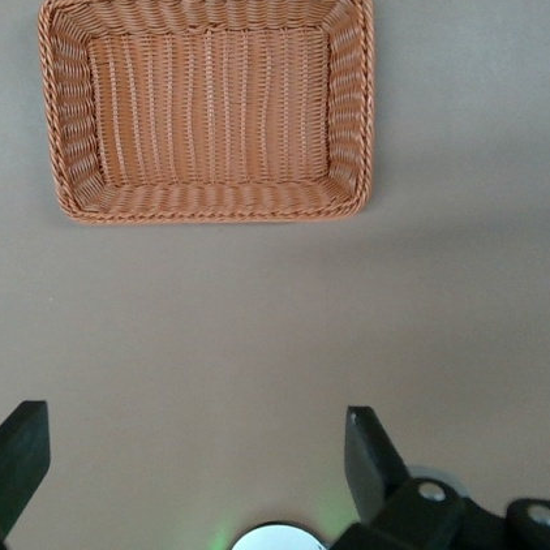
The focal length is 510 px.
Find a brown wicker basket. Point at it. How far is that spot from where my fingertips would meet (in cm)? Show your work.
Where the fingertips would meet: pixel (197, 433), depth: about 16.4 cm
Brown wicker basket: pixel (209, 101), depth: about 58.5 cm
Ahead = object depth - fingertip depth = 58.5 - 16.4 = 42.1 cm
Right of the fingertips: about -1.3 cm
Down from the fingertips: about -22.7 cm
Straight-line distance = sqrt(ahead^2 + right^2 + down^2) = sqrt(42.1^2 + (-1.3)^2 + (-22.7)^2) = 47.8 cm
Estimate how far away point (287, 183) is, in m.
0.604
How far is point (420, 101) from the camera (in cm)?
58.0
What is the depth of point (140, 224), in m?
0.622
